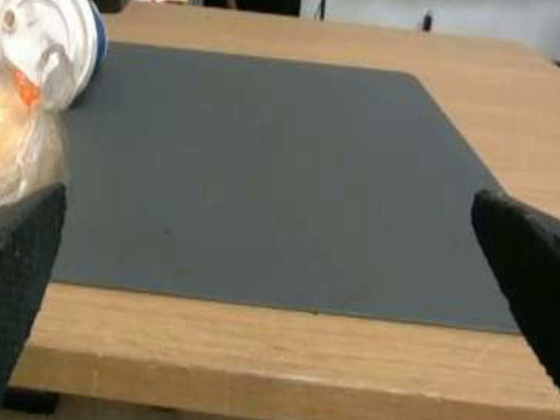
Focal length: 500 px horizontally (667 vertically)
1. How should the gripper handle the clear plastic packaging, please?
Gently, with a light grip.
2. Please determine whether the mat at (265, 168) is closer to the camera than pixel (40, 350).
No
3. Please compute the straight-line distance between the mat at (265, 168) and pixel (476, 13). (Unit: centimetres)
Around 286.1 centimetres
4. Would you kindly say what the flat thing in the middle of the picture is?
A dark grey mat.
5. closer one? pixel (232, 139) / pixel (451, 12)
Pixel (232, 139)
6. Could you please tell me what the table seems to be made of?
The table seems to be made of light-coloured wood or a wood-effect material.
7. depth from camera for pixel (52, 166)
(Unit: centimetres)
Around 28.0 centimetres
